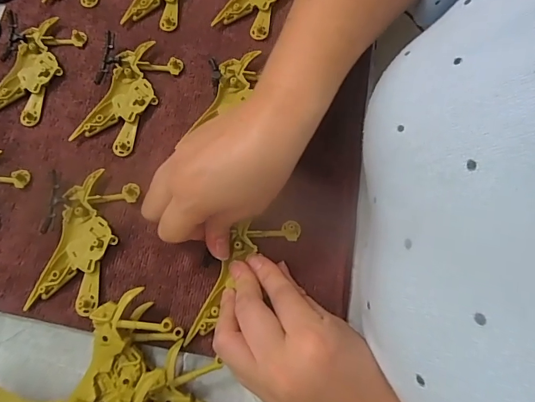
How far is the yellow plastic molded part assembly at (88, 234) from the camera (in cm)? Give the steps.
Edge pixels: (137, 185), (24, 311)
Physical size ≈ 12.6 cm
Apparent size = sqrt((137 - 24)^2 + (311 - 185)^2) = 169 px
Focal length ≈ 400 px
Distance from the camera = focal length * physical size / apparent size = 400 * 12.6 / 169 = 29.8 cm
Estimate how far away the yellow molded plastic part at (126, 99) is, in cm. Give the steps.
Edge pixels: (149, 40), (89, 137)
Physical size ≈ 9.6 cm
Apparent size = sqrt((149 - 89)^2 + (137 - 40)^2) = 114 px
Distance from the camera = focal length * physical size / apparent size = 400 * 9.6 / 114 = 33.7 cm
